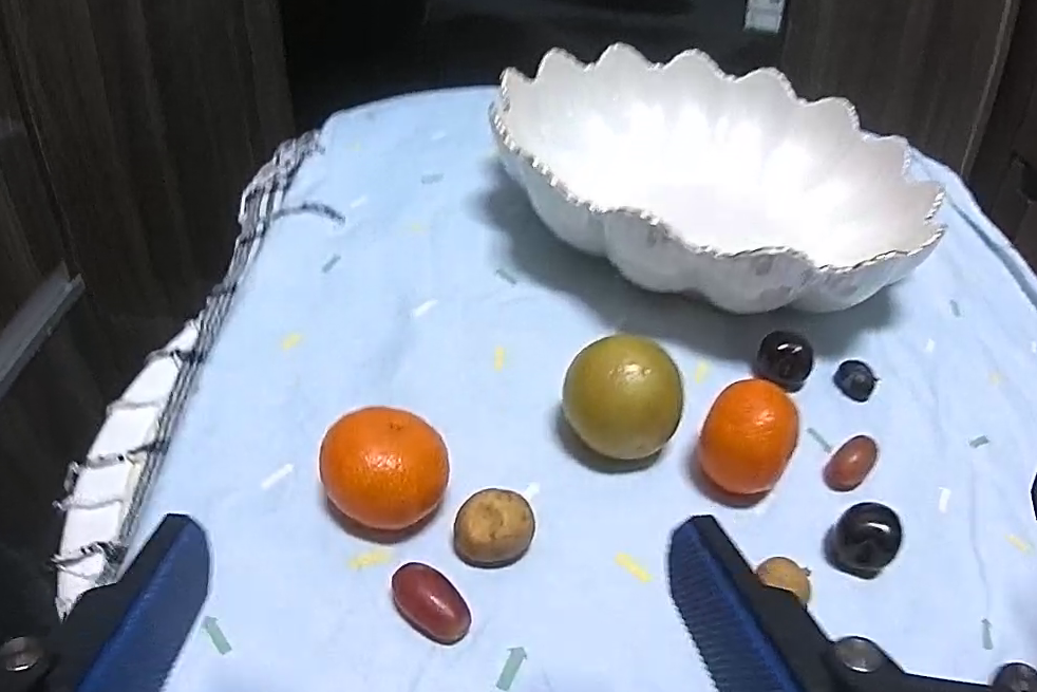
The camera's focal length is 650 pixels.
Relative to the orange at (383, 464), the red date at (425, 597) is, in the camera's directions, 13 millimeters right, 39 millimeters down and 17 millimeters back.
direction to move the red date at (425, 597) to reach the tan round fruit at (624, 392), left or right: right
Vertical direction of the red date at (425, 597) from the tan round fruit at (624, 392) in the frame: down
